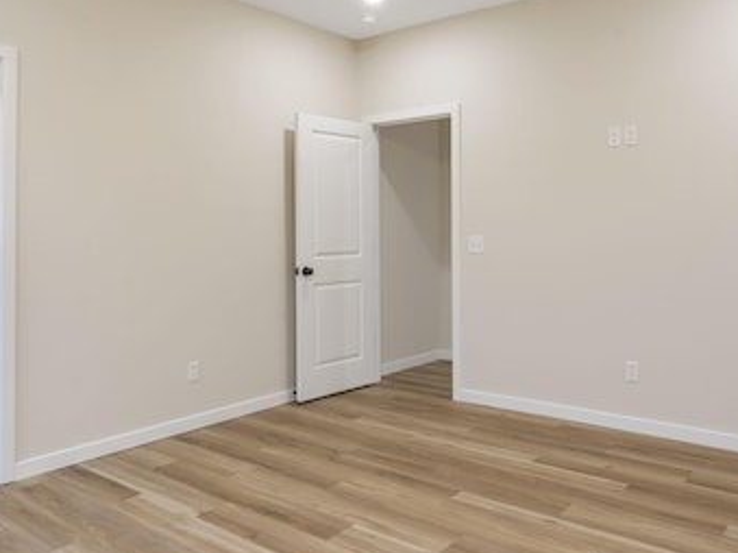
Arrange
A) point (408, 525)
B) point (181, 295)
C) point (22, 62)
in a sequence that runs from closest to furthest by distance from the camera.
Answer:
1. point (408, 525)
2. point (22, 62)
3. point (181, 295)

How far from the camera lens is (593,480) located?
10.5ft

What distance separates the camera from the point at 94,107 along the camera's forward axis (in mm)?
3536

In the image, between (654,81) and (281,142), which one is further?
(281,142)

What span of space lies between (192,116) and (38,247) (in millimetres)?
1263

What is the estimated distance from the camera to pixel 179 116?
3.96 metres

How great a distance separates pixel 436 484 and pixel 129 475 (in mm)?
1567

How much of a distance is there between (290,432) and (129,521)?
4.41 ft

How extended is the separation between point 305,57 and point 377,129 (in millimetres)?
856

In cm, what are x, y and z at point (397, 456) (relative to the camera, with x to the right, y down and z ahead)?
(16, 99, 358)

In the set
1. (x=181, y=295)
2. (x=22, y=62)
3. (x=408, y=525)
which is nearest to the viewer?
(x=408, y=525)

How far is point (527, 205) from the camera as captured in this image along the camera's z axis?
4.33 metres

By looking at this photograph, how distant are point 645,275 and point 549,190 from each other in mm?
829

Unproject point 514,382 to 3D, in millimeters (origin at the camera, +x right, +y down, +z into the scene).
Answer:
(1018, 727, 4466)

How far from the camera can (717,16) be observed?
351 cm

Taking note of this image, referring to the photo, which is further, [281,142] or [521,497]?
[281,142]

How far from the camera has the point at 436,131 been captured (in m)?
6.16

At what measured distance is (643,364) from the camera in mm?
3888

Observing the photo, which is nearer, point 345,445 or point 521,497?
point 521,497

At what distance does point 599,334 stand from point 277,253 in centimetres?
228

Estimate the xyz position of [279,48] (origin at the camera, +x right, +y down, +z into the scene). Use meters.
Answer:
(-0.65, -1.66, 4.59)

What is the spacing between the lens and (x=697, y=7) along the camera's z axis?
11.7 ft

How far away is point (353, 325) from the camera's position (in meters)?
5.07
